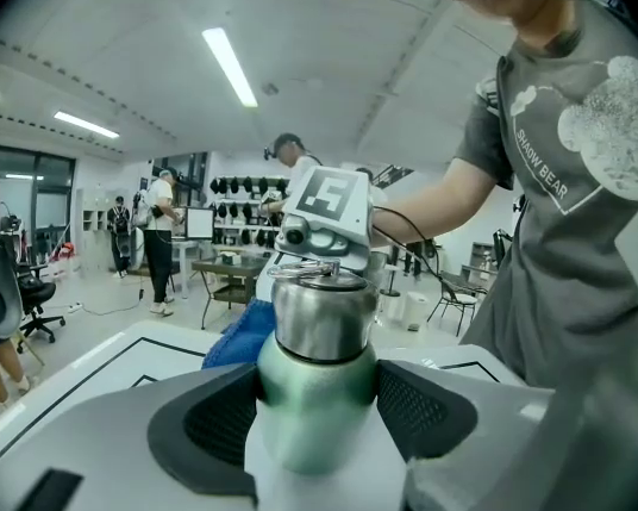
<question>the depth at the point at column 288, row 106 (millimetres)? Digits only.</question>
<answer>2368</answer>
<question>I'd like the distance from the camera to the point at column 368, row 243. Answer in millimetres. Digits only.</question>
<answer>171</answer>
<question>Which object has the greater depth, the point at column 406, row 381 or the cloth located at column 237, row 337? Not visible? Then just say "skip".</question>
<answer>cloth located at column 237, row 337</answer>
